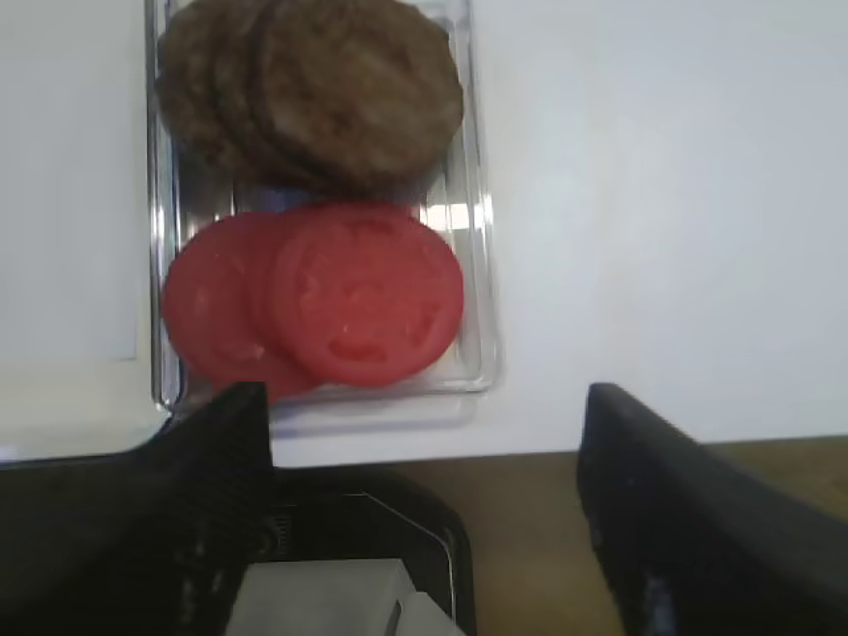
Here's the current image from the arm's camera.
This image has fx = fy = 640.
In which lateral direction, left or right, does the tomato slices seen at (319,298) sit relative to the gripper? left
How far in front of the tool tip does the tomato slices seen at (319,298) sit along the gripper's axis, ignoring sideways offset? roughly 0.135 meters
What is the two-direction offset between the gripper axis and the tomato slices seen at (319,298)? left: 0.042 meters, then down: 0.027 meters
